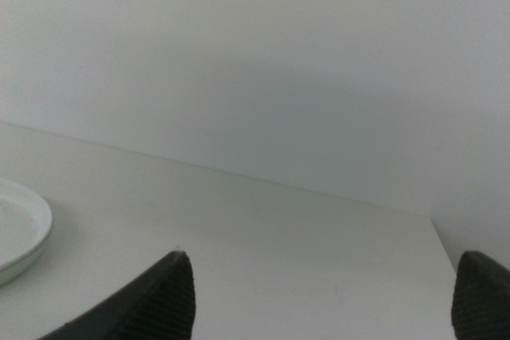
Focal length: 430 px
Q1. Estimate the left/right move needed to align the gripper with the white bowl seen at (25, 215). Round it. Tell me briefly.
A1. 28 centimeters left.

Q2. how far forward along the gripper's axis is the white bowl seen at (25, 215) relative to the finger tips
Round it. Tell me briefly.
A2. Looks like 28 centimeters.

